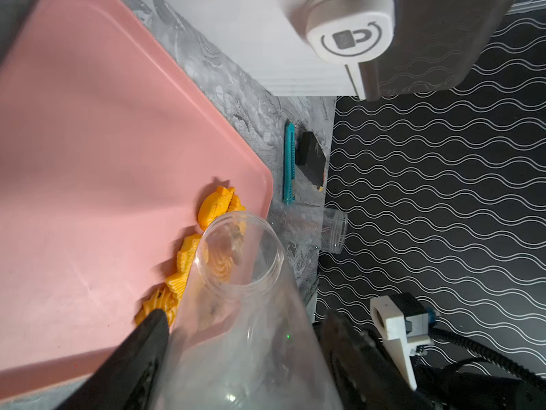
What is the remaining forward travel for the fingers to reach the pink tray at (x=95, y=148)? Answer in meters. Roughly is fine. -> 0.08
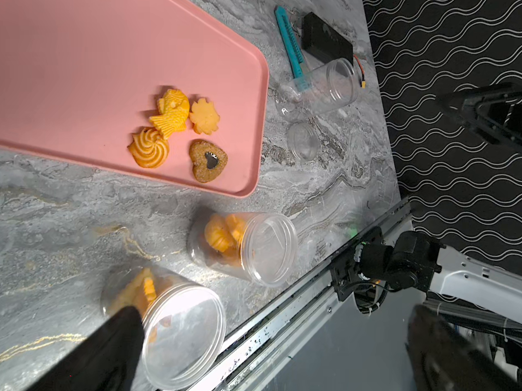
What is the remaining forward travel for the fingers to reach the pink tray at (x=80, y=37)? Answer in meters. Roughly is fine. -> 0.23
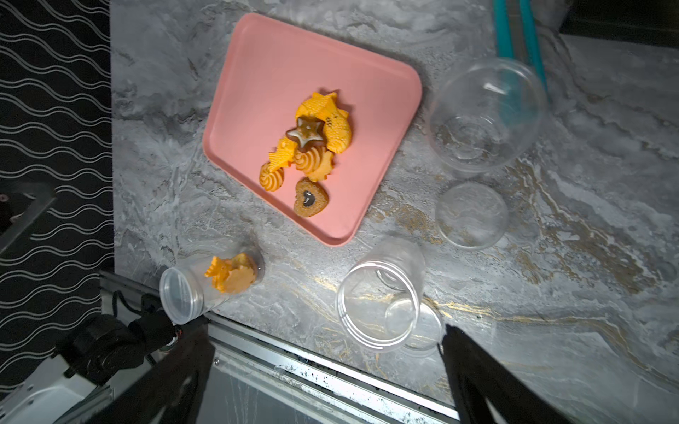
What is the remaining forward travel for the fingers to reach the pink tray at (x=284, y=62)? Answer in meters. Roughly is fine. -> 0.33
